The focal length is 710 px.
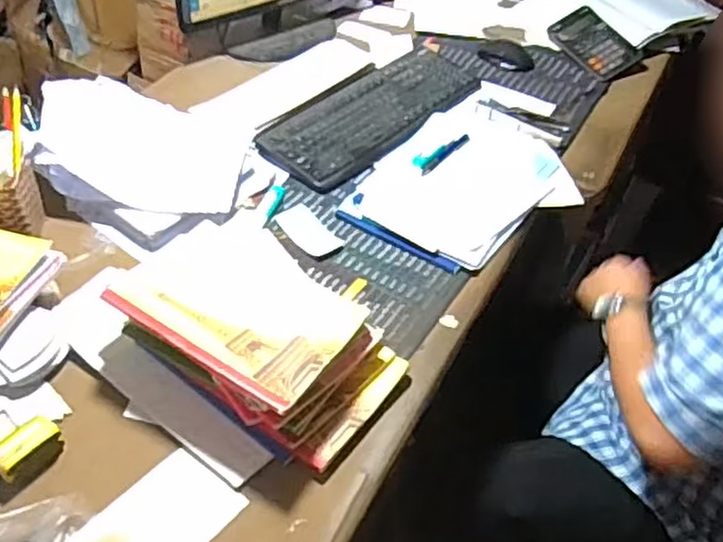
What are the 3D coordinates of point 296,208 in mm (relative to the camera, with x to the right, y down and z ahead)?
(-98, -94, 1067)

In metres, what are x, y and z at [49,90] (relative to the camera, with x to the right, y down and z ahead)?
(-0.488, -0.282, 1.102)

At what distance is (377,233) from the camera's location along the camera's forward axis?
41.20 inches

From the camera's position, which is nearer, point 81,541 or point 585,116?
point 81,541

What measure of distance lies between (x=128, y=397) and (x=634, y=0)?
1.414 metres

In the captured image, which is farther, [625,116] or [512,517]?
[625,116]

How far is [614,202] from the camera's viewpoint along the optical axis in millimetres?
1711

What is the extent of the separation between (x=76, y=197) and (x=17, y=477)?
0.434 metres

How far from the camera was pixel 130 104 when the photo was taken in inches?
44.98

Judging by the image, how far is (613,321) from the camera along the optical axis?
38.80 inches

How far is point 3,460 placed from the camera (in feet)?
2.366

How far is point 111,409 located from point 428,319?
0.404 meters

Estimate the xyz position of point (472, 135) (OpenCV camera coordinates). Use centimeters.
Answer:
(19.3, -23.6, 122.8)

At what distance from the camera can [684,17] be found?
1.548 m

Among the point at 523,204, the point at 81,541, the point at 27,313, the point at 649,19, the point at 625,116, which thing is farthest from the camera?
the point at 649,19

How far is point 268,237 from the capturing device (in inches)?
39.17

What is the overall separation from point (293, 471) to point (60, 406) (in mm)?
280

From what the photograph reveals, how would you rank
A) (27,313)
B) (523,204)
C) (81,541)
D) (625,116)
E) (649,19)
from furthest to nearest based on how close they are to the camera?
1. (649,19)
2. (625,116)
3. (523,204)
4. (27,313)
5. (81,541)

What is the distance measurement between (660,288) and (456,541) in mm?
677

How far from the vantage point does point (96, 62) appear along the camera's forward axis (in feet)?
6.924

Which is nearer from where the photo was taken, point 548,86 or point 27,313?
point 27,313

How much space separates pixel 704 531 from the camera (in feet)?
3.180

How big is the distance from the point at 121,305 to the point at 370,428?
31.1 cm
